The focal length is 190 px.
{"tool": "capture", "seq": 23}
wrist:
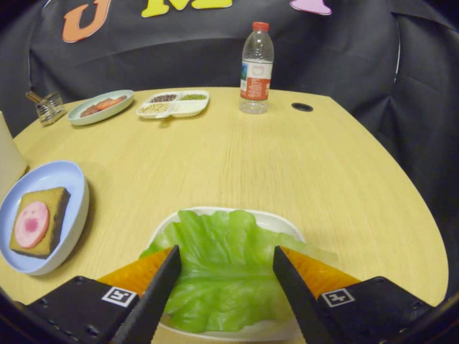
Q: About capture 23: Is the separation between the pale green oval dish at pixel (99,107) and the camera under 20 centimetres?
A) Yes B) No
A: B) No
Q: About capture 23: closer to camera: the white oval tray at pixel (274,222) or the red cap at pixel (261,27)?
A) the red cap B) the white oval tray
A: B) the white oval tray
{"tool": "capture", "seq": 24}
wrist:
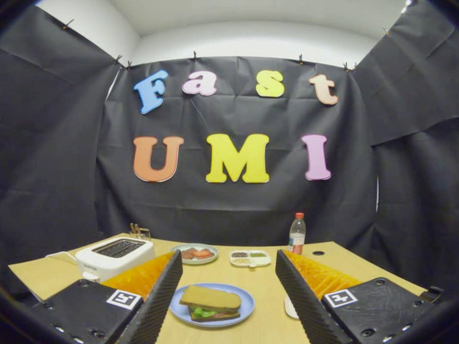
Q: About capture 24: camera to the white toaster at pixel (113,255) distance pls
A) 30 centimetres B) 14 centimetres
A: A) 30 centimetres
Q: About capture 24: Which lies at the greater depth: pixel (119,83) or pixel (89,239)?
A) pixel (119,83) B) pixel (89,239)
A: A) pixel (119,83)
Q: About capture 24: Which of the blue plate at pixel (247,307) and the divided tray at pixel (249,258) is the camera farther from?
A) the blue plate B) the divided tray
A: B) the divided tray
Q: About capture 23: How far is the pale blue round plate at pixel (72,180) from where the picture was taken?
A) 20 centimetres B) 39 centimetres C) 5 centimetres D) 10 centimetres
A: A) 20 centimetres
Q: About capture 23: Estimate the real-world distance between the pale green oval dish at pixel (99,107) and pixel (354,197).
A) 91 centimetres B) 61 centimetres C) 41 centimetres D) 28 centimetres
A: B) 61 centimetres
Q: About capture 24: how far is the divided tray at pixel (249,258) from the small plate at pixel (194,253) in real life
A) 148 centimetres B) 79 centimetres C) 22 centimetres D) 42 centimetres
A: C) 22 centimetres
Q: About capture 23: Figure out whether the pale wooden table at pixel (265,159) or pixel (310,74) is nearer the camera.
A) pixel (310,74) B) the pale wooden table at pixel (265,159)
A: B) the pale wooden table at pixel (265,159)
